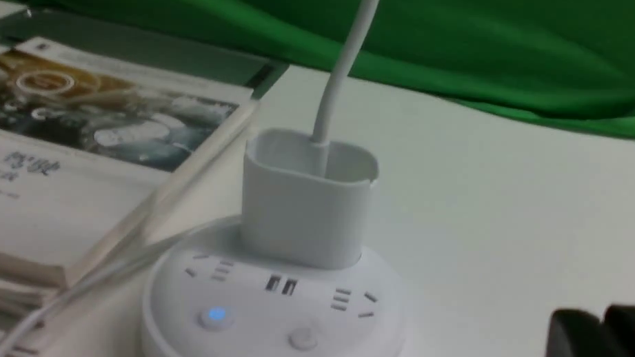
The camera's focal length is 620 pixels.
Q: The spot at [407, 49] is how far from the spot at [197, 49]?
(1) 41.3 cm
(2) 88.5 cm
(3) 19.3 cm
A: (3) 19.3 cm
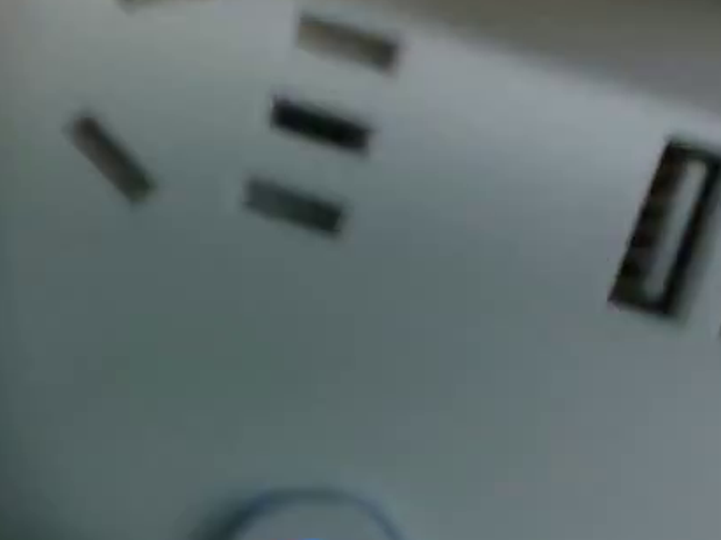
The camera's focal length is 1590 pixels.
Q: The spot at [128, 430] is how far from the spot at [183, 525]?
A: 1.0 cm
